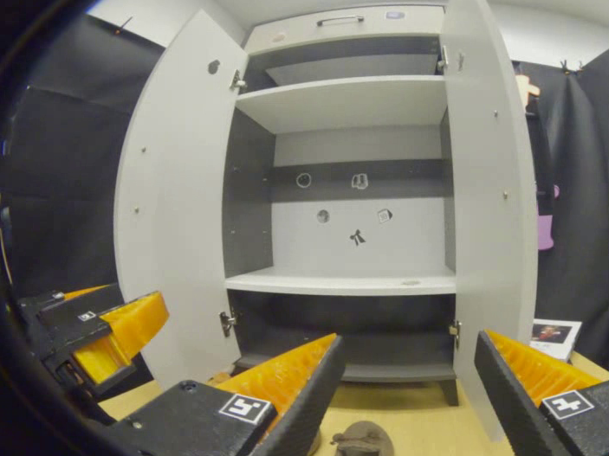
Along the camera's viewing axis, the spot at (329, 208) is 30.0in out.
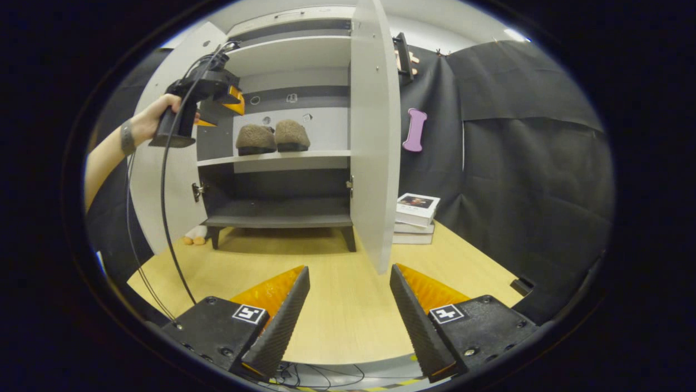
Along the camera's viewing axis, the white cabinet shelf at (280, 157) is 16.2in out.
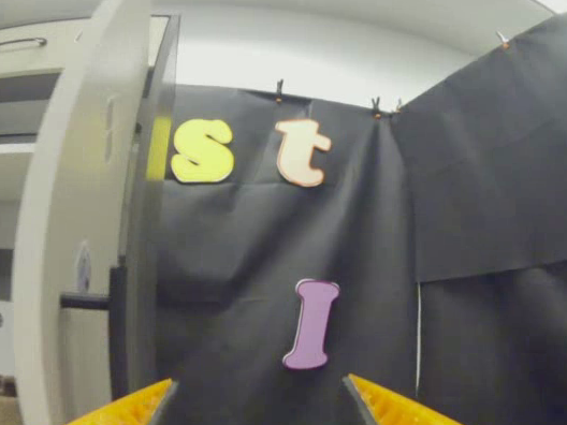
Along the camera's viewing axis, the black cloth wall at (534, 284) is 25.5in out.
